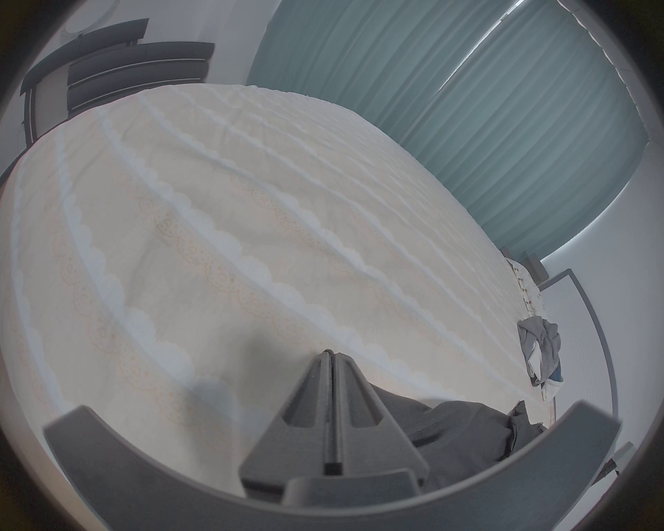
> How far off is pixel (397, 127) from whoever took this picture?
[A] 164.1 centimeters [B] 111.1 centimeters
B
> I want to know how far pixel (360, 150) is from the camera.
[A] 39.7 centimeters [B] 77.6 centimeters [C] 151.8 centimeters
A
> From this vantage point, how far off is pixel (241, 410)?
[A] 7.5 centimeters [B] 4.2 centimeters [C] 24.6 centimeters [D] 13.6 centimeters
A
> Tell me the distance from the viewpoint to pixel (397, 373).
[A] 93.2 centimeters [B] 13.6 centimeters [C] 25.8 centimeters [D] 49.0 centimeters
B
> Compute the depth difference, pixel (231, 149) minus pixel (324, 321).
[A] 5.1 centimeters [B] 2.4 centimeters
A
> What's the range from the camera to pixel (216, 323)?
[A] 1.8 centimeters [B] 5.4 centimeters [C] 9.3 centimeters [D] 3.2 centimeters
C
> Pixel (241, 410) is how far from pixel (397, 127)?
[A] 60.2 centimeters [B] 99.2 centimeters [C] 163.3 centimeters [D] 36.5 centimeters
C
